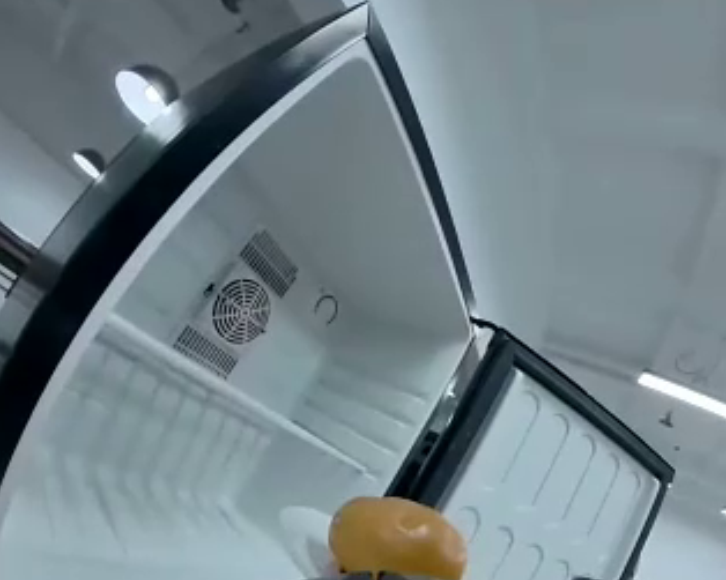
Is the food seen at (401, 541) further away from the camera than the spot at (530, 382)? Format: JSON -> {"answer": false}
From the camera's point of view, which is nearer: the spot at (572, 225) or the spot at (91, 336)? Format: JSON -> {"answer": "spot at (91, 336)"}
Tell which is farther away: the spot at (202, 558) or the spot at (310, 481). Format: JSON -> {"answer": "spot at (310, 481)"}
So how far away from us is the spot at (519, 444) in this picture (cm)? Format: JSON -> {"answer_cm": 41.6}
